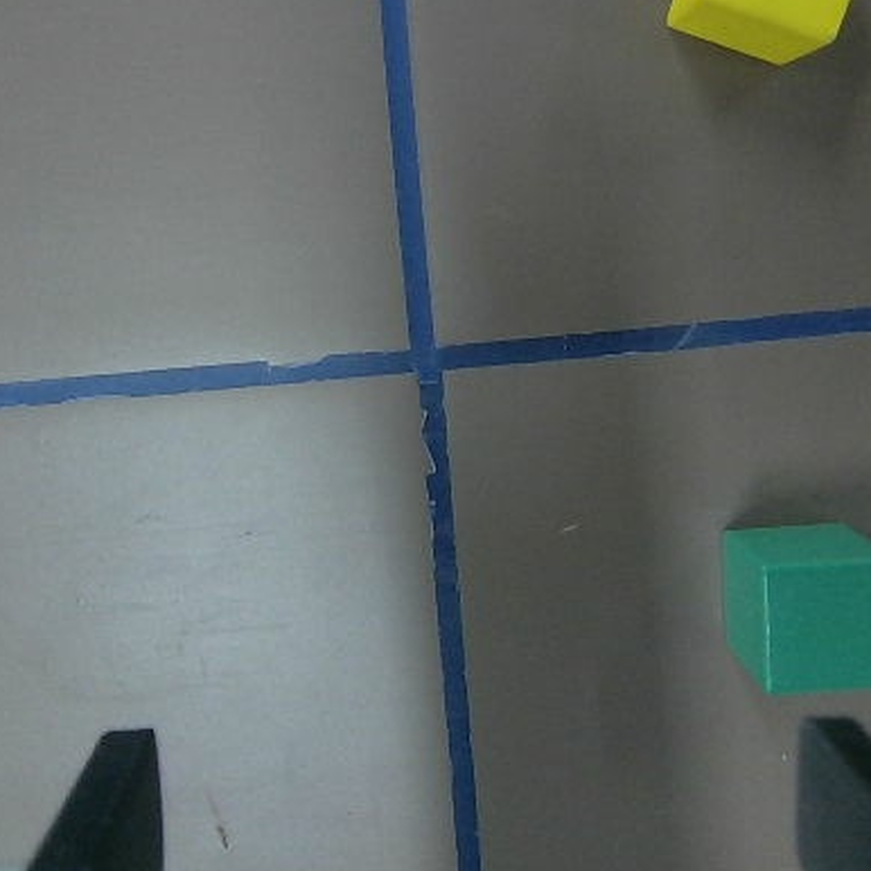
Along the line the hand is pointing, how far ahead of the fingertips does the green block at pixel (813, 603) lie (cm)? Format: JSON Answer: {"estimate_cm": 20.9}
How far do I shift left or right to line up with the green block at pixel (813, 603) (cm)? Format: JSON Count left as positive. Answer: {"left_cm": -13.7}
